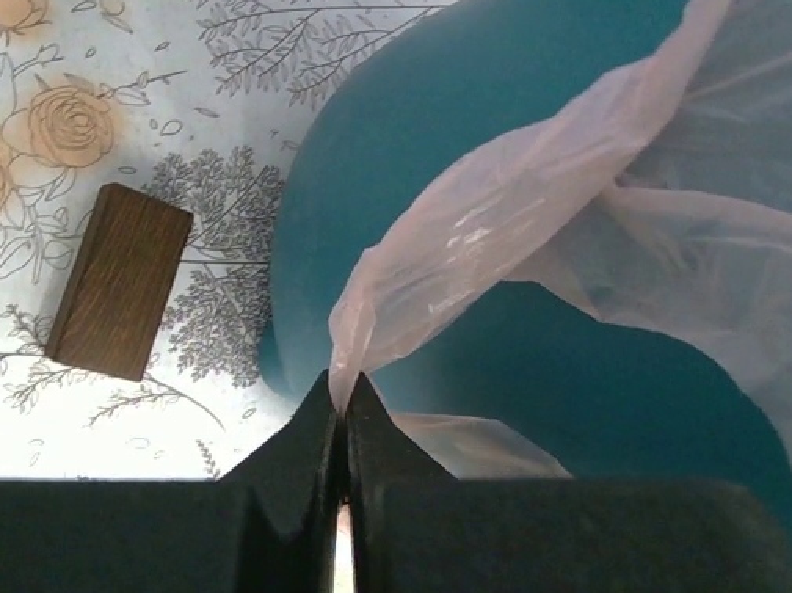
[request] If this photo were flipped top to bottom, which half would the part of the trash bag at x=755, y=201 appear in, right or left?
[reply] right
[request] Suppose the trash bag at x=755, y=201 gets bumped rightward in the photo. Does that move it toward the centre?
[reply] no
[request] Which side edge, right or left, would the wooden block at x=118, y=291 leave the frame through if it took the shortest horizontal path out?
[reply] left
